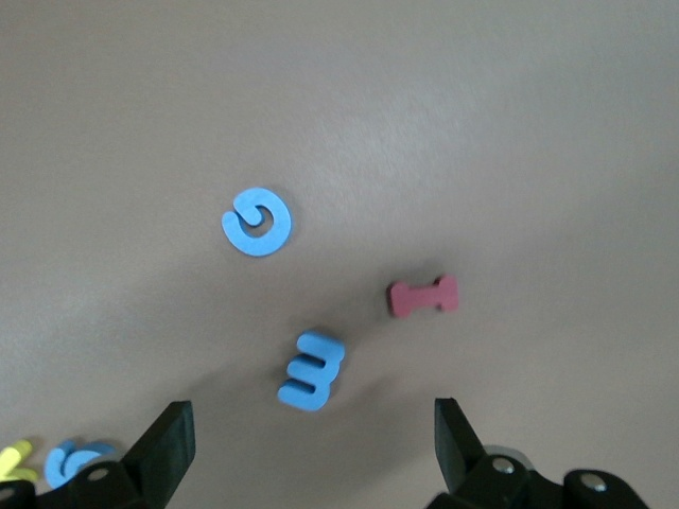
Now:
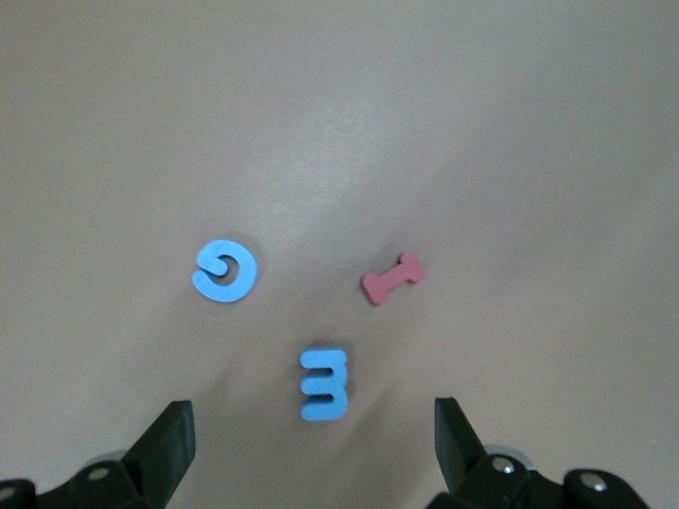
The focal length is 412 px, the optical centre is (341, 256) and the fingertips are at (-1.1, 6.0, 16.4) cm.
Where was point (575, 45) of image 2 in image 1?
out of view
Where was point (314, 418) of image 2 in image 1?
[289, 401]
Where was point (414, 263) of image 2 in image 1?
[451, 290]
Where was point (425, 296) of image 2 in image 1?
[451, 327]
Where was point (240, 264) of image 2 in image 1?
[275, 221]
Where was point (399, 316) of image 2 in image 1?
[414, 337]
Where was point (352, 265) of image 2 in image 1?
[387, 267]
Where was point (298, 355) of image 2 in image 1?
[297, 335]
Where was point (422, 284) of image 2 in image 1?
[451, 315]
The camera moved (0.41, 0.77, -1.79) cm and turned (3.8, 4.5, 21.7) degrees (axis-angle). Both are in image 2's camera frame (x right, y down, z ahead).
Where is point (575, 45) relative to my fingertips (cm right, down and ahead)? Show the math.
In image 1: out of view, so can't triangulate
Depth ≈ 23.7 cm
Right of the camera ≈ 13.6 cm
Down from the camera ≈ -12.3 cm
Offset = (right, down, depth) − fingertips = (13.6, -12.3, 23.7) − (-1.1, 6.0, 16.4) = (14.7, -18.3, 7.3) cm
If I closed now, would that point be between the fingertips? no
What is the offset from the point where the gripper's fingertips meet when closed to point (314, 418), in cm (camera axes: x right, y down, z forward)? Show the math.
In image 1: (289, 401)
Lens distortion: small
Corrected for the turn = (289, 401) rotated by (-3.8, -4.5, -21.7) degrees = (320, 449)
Shift in y = 449 − 418 = 31 px
Pixels from centre = 449 − 256 = 193 px
Depth = (focal length × move down − pixels from centre × move ahead) ÷ shift = (412 × 0.77 − 193 × (-1.79)) ÷ 31 = (317.24 − (-345.47)) ÷ 31 = 662.71 ÷ 31 = 21.4 cm
Right of the camera = (x − centre x) × depth ÷ focal length = (314 − 341) × 21.4 ÷ 412 = -1.4 cm
Down from the camera = (y − centre y) × depth ÷ focal length = (418 − 256) × 21.4 ÷ 412 = 8.4 cm
Offset = (right, down, depth) − fingertips = (-1.4, 8.4, 21.4) − (-1.1, 6.0, 16.4) = (-0.3, 2.4, 5.0) cm
If I closed now, would that point be between the fingertips? no
